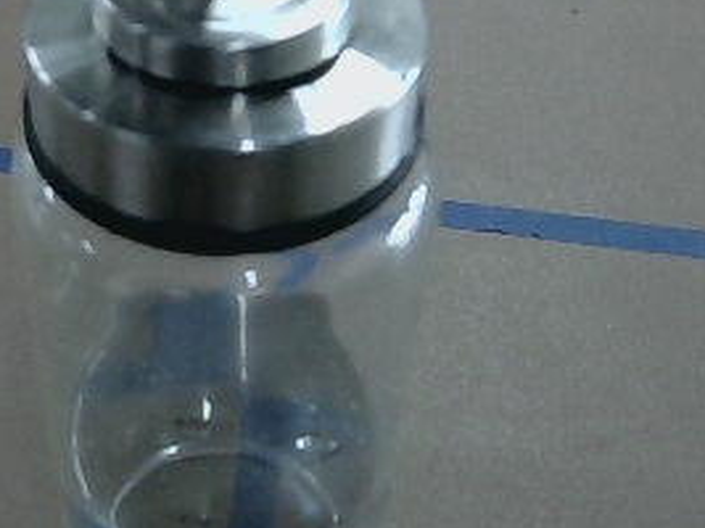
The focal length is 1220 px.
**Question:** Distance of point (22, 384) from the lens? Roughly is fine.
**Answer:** 31 cm

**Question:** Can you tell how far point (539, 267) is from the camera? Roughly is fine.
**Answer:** 35 cm

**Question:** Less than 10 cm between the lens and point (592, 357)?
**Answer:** no

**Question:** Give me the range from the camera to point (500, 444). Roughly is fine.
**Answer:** 31 cm

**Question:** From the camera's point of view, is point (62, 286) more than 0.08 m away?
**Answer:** yes

